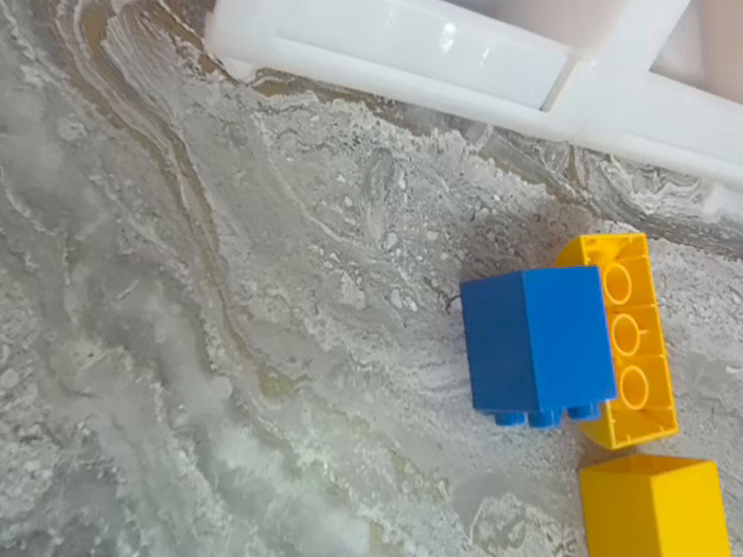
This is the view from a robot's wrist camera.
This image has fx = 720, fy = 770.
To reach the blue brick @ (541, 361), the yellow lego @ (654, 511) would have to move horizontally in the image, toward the left.
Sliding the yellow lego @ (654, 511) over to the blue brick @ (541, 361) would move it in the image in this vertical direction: up.
